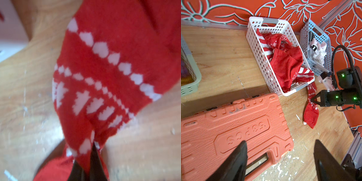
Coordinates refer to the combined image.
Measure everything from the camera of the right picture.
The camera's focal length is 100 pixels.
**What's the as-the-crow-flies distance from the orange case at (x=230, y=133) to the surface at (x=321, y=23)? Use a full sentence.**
The surface at (x=321, y=23) lies at a distance from the orange case at (x=230, y=133) of about 805 millimetres.

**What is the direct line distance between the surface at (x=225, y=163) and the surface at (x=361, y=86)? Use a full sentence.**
From the surface at (x=225, y=163) to the surface at (x=361, y=86) it is 385 millimetres.

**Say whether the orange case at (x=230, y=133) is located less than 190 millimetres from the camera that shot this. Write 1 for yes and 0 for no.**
0

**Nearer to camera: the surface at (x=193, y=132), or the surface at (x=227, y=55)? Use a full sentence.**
Between the surface at (x=193, y=132) and the surface at (x=227, y=55), the one that comes first in depth is the surface at (x=193, y=132).

